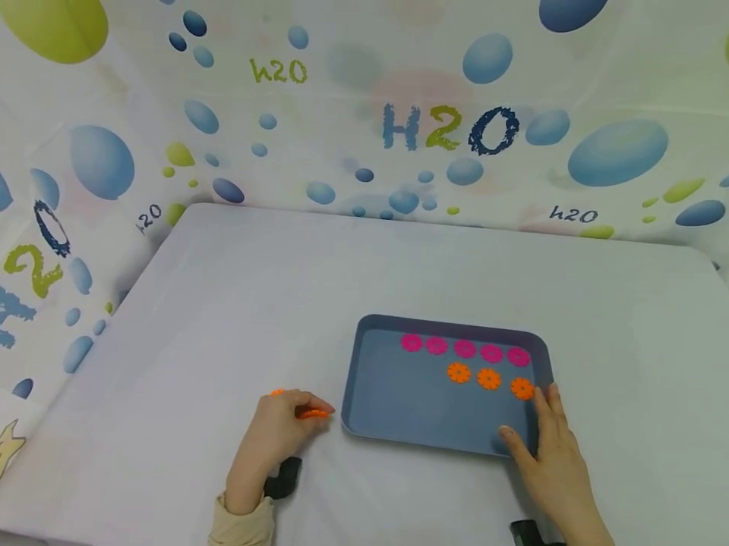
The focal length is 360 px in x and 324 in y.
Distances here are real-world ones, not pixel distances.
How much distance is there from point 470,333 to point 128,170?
25.07 inches

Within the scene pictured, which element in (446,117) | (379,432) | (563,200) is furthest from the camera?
(563,200)

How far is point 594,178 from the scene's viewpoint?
0.599 meters

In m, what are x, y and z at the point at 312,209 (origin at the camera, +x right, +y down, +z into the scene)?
(-0.107, -0.144, 0.740)

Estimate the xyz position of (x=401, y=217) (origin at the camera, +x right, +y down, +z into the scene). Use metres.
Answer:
(0.074, -0.123, 0.728)

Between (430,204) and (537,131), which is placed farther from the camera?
(430,204)

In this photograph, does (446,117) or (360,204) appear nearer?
(446,117)

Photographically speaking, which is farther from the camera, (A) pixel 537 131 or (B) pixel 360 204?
(B) pixel 360 204

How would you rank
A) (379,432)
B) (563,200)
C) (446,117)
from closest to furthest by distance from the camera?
(379,432) → (446,117) → (563,200)

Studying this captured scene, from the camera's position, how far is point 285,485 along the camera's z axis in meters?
0.404

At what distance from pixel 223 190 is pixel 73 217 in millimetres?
269

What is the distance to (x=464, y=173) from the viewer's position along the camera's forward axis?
2.032 feet

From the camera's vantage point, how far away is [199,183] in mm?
739

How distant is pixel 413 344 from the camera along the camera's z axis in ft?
1.812

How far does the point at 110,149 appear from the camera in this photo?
566 mm

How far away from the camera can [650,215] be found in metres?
0.650

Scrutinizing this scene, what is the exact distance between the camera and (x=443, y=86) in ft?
1.619

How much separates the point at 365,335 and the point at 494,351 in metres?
0.195

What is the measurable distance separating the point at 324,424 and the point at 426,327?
0.213 m

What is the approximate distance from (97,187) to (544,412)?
0.722 m

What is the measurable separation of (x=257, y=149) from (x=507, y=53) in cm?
40.4

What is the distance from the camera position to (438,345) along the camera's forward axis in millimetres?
554

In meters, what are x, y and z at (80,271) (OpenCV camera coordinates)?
(-0.400, -0.003, 0.506)
